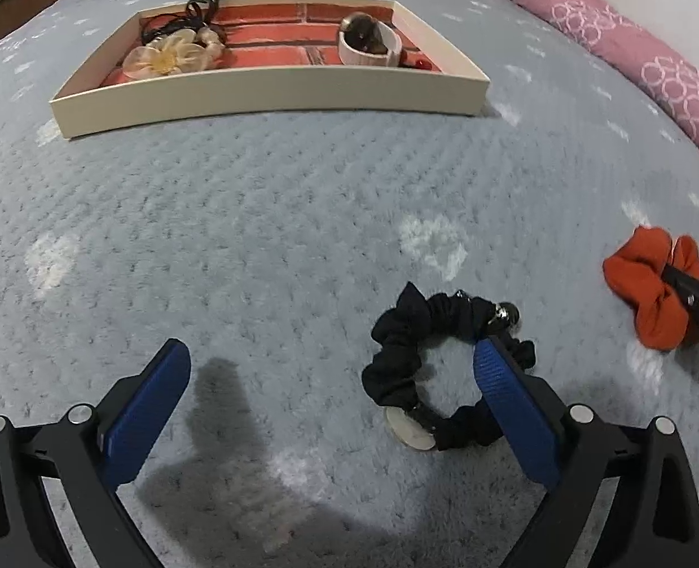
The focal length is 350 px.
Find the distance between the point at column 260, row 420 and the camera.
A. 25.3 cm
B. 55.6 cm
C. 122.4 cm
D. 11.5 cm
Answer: D.
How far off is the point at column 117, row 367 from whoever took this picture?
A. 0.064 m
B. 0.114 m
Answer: B.
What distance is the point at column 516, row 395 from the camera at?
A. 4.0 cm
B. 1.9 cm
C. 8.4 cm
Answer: C.
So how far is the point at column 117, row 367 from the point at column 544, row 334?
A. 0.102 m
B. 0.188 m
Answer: B.
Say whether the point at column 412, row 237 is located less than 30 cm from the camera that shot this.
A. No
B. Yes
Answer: B.
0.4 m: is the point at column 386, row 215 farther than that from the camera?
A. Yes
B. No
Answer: B.
